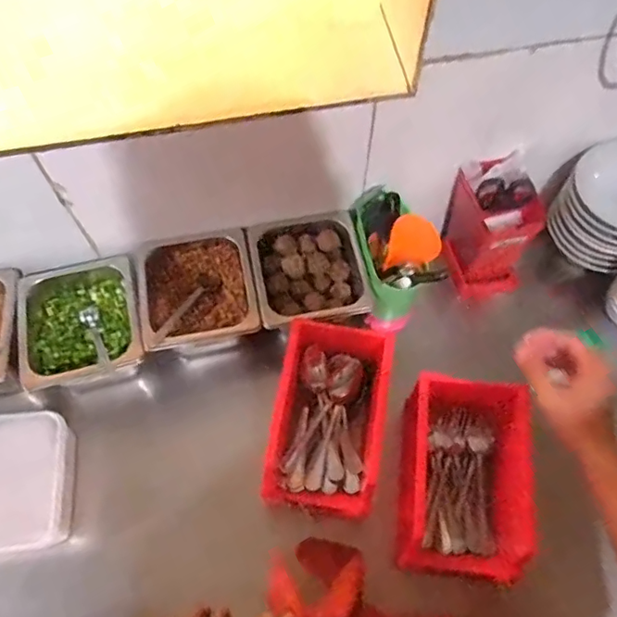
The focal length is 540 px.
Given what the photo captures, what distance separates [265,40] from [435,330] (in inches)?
24.77

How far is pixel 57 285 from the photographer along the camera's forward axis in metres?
0.802

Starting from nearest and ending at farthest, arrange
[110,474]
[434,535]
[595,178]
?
[434,535] → [595,178] → [110,474]

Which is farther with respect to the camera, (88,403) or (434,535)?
(88,403)

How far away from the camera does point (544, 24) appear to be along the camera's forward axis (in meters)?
0.726

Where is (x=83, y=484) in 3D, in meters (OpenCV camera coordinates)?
(-0.347, 0.272, 0.830)

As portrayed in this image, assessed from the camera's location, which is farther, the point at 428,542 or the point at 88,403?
the point at 88,403

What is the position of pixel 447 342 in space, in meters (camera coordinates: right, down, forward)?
(0.279, 0.068, 1.082)

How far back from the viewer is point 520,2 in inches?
28.78

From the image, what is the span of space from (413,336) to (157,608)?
2.189ft

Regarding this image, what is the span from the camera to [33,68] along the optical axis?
90.3cm

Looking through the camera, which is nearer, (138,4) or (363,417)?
(363,417)

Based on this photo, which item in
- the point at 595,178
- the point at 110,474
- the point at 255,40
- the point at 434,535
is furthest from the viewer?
the point at 255,40

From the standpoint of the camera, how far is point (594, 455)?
516 millimetres

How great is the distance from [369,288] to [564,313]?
15.68 inches

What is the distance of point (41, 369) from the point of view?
733 millimetres

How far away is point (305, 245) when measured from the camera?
81.5 cm

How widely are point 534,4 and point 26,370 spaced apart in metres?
0.827

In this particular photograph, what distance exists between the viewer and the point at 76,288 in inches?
31.59

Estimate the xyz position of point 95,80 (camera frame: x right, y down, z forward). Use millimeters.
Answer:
(-375, -402, 947)

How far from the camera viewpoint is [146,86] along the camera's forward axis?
38.78 inches

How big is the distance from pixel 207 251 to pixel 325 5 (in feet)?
1.478

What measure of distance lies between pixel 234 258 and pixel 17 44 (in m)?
0.524
